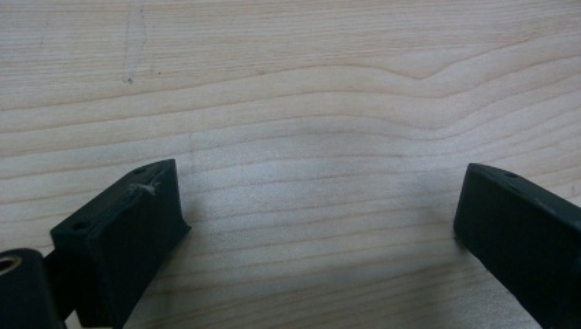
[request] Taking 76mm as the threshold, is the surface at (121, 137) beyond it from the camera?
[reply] Yep.
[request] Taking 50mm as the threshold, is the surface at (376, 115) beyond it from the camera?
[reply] Yep.
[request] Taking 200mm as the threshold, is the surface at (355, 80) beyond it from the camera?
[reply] Nope.
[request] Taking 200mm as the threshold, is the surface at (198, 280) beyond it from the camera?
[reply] Nope.
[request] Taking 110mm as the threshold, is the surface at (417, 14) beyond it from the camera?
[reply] Yep.
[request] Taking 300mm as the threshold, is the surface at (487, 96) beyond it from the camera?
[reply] Nope.
